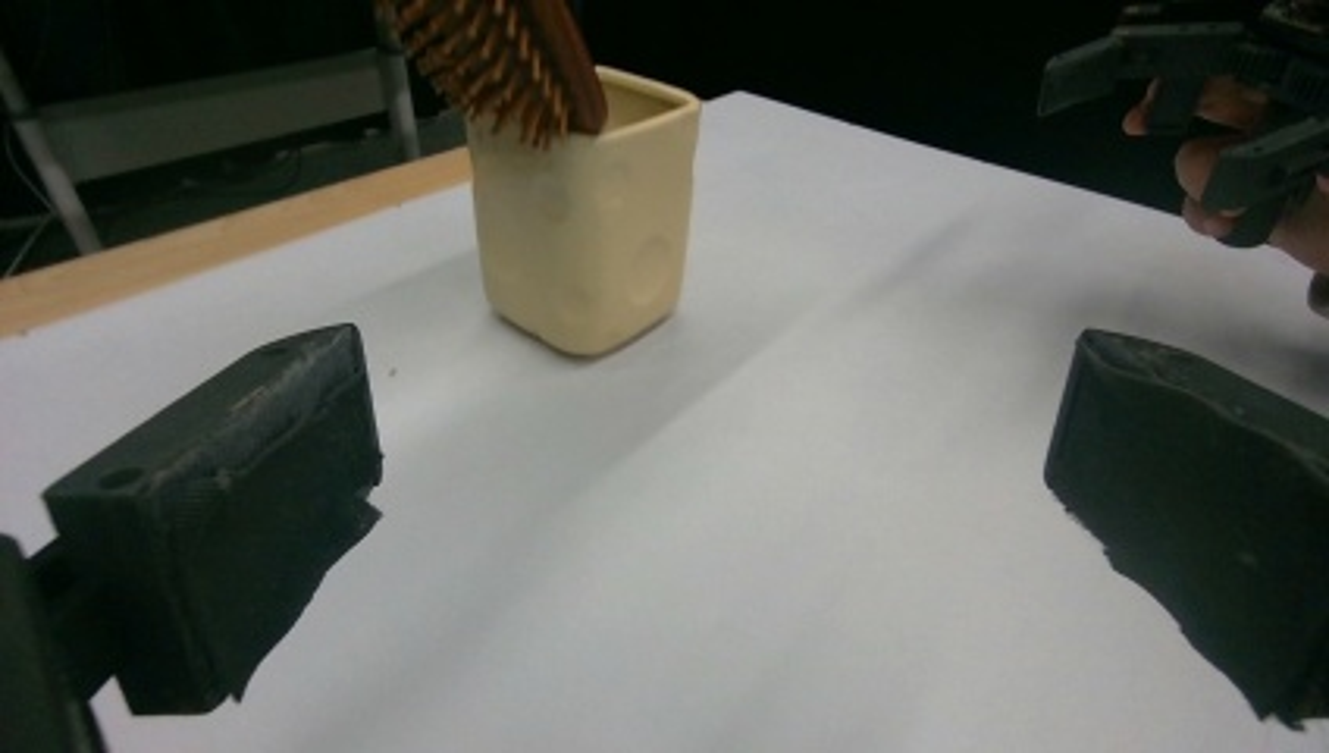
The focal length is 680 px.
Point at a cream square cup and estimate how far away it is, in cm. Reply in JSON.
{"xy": [584, 202], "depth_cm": 26.8}
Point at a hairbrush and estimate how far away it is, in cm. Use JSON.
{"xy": [499, 54], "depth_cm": 23.1}
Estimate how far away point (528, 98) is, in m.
0.242
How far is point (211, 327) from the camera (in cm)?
32.6
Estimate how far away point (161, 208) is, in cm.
169.2
